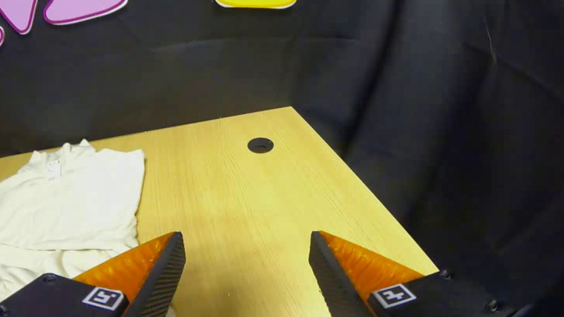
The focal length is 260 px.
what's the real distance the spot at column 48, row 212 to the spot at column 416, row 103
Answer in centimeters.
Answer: 81.7
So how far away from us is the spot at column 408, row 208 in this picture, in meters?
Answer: 0.673
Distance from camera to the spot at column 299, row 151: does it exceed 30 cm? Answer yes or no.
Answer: Yes.
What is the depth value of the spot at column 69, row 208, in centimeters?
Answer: 30.9
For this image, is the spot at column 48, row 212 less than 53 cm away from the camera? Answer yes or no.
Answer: Yes.
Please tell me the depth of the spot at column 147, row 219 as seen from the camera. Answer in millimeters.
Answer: 351
